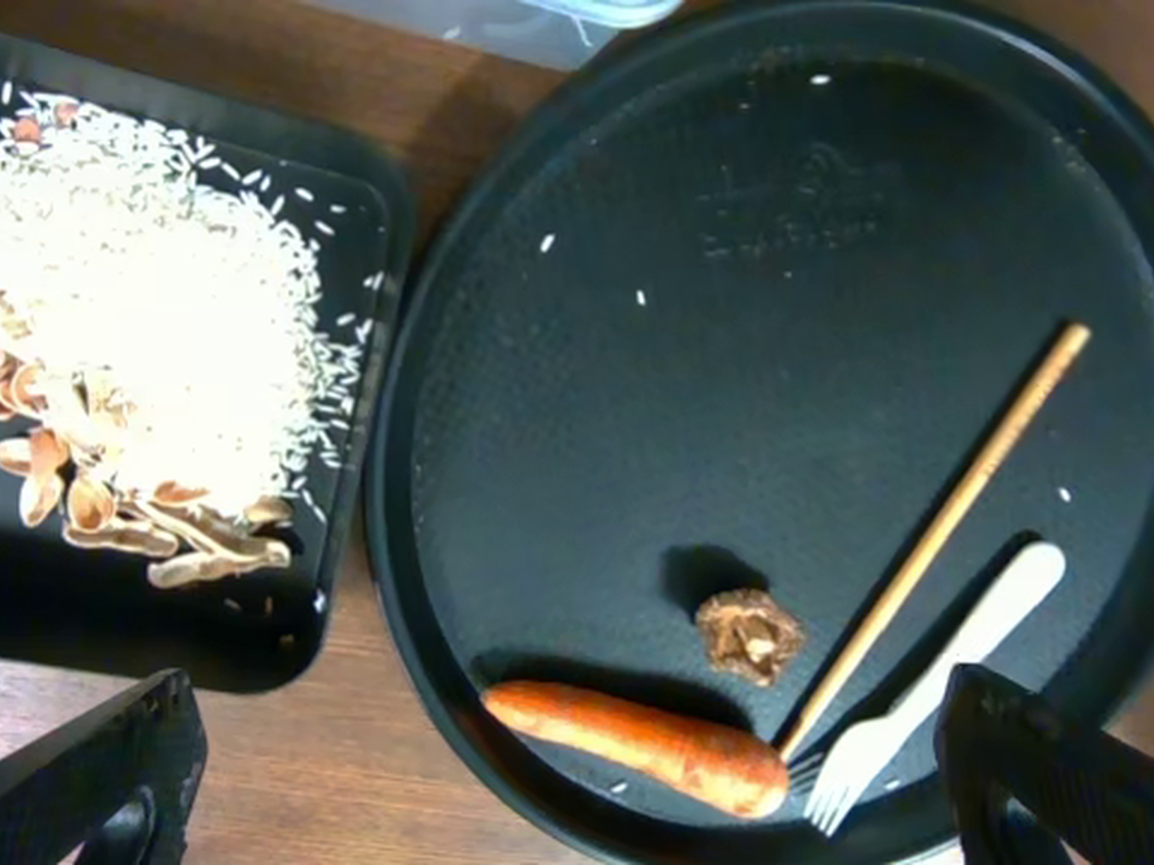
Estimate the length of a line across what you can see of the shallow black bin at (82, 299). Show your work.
True span ≈ 19.6 cm
Edge pixels: (29, 658), (116, 71)
Span in the image = √((116 − 29)² + (658 − 71)²) = 593 px
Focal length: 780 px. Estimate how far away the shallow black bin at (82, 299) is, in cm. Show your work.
Depth = focal length × true span / span in the image = 780 × 19.6 / 593 = 25.8 cm
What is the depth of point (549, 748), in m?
0.33
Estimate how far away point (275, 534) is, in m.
0.29
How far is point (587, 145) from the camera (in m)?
0.28
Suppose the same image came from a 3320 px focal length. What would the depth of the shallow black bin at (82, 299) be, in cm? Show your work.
Depth = focal length × true span / span in the image = 3320 × 19.6 / 593 = 109.7 cm
